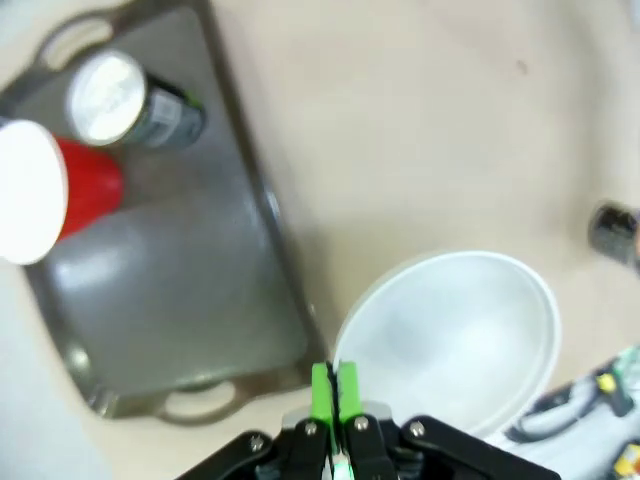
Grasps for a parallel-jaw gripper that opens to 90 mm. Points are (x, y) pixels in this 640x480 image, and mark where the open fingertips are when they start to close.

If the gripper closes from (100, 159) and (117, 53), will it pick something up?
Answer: Yes

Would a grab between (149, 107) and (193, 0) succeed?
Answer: No

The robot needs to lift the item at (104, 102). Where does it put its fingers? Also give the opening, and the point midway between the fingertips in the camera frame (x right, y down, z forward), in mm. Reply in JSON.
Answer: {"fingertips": [[111, 162], [148, 52]], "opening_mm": 75, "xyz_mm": [-121, -88, 196]}

